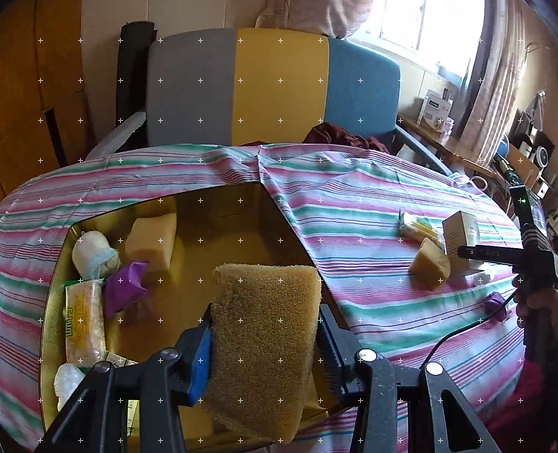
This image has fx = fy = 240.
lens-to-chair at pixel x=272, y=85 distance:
82.2 cm.
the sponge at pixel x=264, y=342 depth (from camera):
8.8 cm.
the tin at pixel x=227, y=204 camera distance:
31.0 cm.
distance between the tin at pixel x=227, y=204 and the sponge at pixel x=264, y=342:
24.4 cm.
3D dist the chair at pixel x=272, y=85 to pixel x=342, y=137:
38.1 cm.
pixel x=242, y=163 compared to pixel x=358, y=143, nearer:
Pixel x=242, y=163.
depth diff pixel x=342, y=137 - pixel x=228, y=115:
-17.2 cm.
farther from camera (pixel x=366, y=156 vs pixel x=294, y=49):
Pixel x=294, y=49.
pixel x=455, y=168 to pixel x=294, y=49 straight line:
92.0 cm.
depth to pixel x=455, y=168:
90.8 cm.
